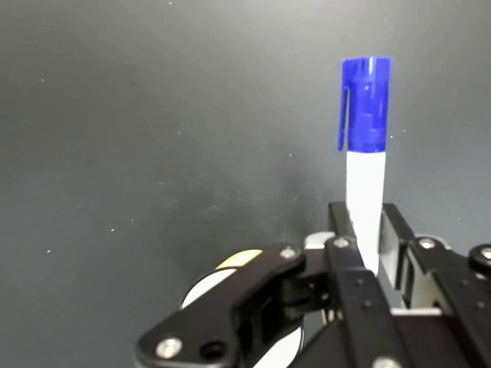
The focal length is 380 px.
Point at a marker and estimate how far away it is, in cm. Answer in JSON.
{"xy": [366, 70], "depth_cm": 14.3}
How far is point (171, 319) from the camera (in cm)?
9.1
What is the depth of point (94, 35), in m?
0.36
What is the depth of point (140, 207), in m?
0.37
